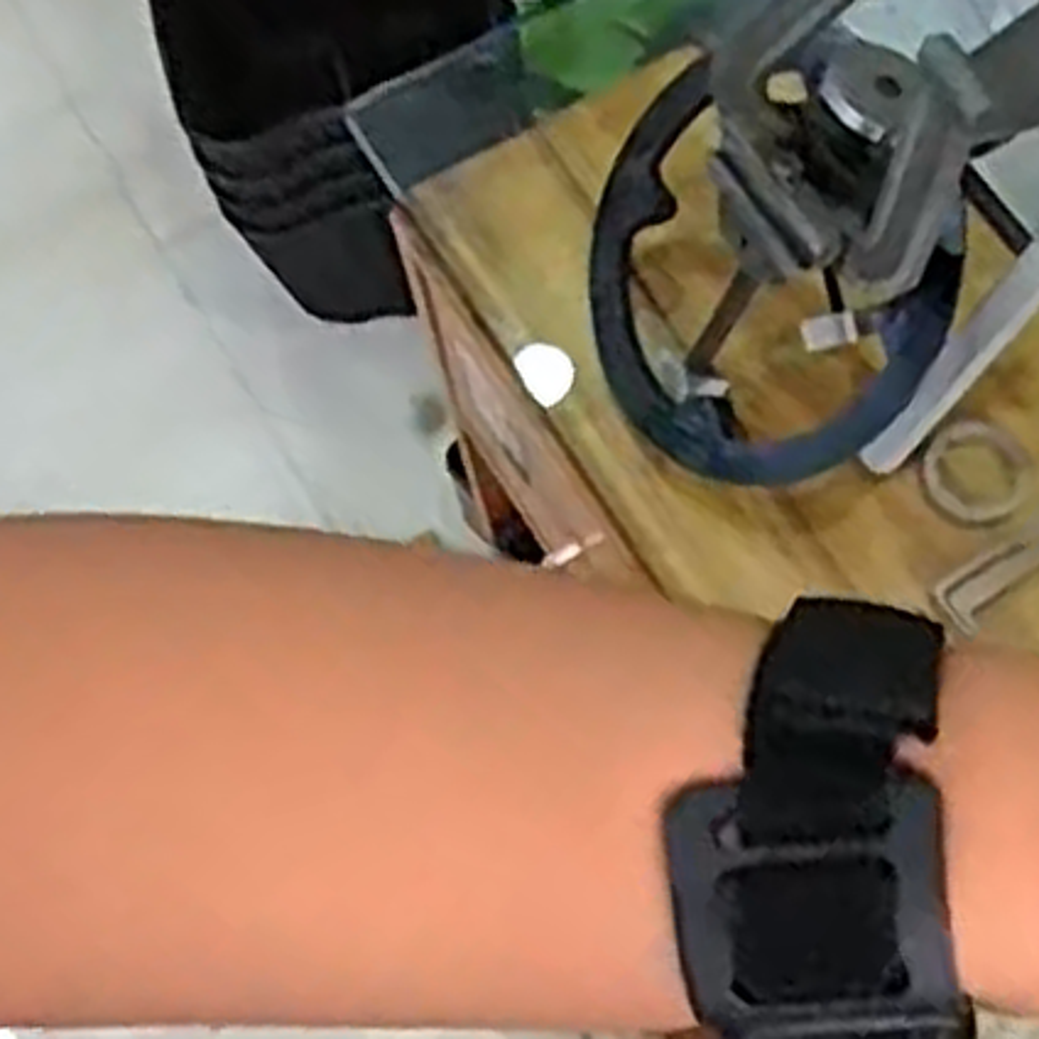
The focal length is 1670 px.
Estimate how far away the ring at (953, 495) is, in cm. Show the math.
Edges: (917, 471), (1032, 471)
Real size ≈ 4.8 cm
Size in the image = 1032 − 917 = 115 px
Depth = focal length × real size ÷ size in the image = 1670 × 4.8 ÷ 115 = 69.7 cm
